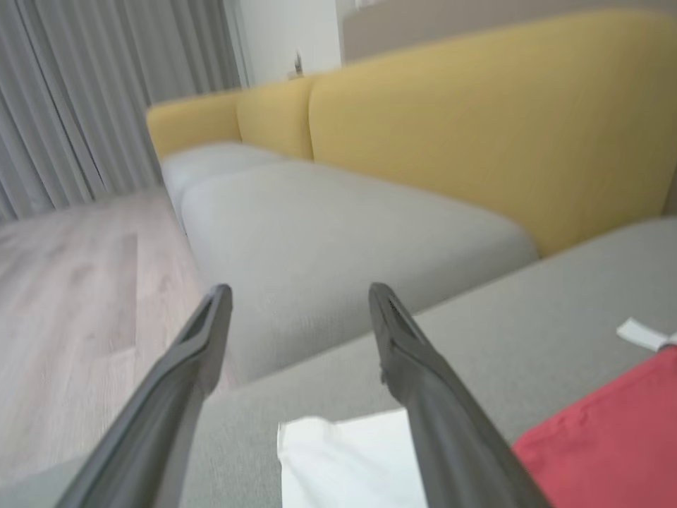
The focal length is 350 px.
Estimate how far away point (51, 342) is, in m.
1.123
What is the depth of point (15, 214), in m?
2.852
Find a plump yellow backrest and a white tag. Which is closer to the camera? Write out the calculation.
Plump yellow backrest: at (523, 118), depth ≈ 62.7 cm
White tag: at (642, 336), depth ≈ 29.3 cm
Depths: 29.3 < 62.7
Answer: white tag
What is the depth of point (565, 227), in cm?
62.4
